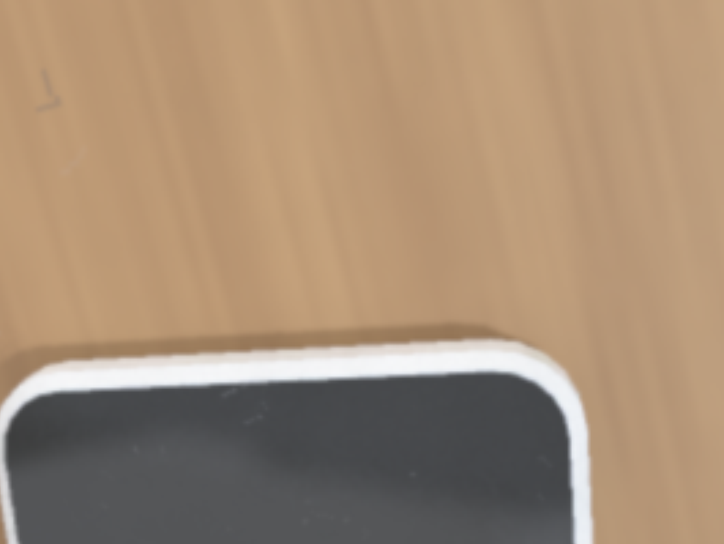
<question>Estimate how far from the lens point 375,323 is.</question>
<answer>Around 170 millimeters</answer>
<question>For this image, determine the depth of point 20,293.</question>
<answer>Around 173 millimeters</answer>
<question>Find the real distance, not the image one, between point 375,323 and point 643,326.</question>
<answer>Around 32 millimeters</answer>
